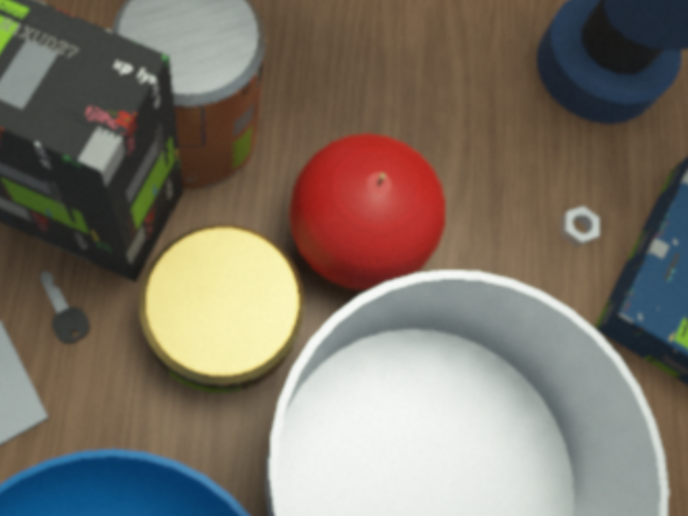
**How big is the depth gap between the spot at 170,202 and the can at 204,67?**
About 7.3 cm

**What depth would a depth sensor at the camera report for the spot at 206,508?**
About 41.7 cm

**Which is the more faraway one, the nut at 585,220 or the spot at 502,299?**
The nut at 585,220

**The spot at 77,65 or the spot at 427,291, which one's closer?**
The spot at 77,65

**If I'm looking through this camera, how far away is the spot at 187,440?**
About 45.6 cm

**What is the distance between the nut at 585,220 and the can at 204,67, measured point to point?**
About 24.9 cm

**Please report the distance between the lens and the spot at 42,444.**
About 44.5 cm

